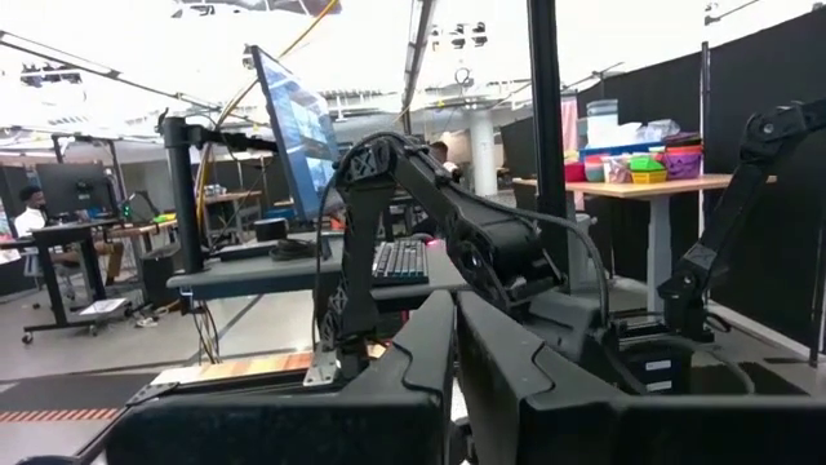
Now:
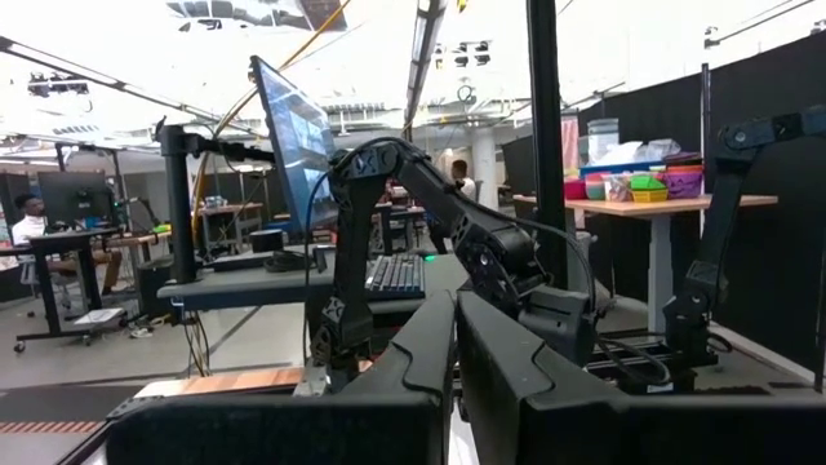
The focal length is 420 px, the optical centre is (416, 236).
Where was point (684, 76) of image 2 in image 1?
[684, 56]
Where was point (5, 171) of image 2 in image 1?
[2, 163]
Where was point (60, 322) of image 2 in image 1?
[65, 313]
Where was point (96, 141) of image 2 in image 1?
[92, 131]
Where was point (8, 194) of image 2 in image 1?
[6, 186]
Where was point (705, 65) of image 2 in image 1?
[705, 43]
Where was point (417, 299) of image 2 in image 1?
[421, 284]
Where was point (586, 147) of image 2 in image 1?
[585, 129]
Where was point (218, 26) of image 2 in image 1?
[211, 12]
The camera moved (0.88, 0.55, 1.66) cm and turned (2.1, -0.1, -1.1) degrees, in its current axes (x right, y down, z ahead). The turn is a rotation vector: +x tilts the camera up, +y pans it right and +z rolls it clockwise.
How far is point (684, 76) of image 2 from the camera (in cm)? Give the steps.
Same point in image 1: (684, 56)
Lens distortion: small
Without the rotation = (684, 56) rotated by (-2.1, 0.1, 1.1) degrees = (684, 79)
Parallax in y = 79 - 76 = 3 px, too small to triangulate
Depth by eye ≈ 273.4 cm
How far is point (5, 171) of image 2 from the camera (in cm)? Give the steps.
Same point in image 1: (2, 163)
Lens distortion: small
Without the rotation = (2, 163) rotated by (-2.1, 0.1, 1.1) degrees = (7, 171)
Parallax in x = 7 - 5 = 2 px, too small to triangulate
Depth by eye ≈ 453.1 cm
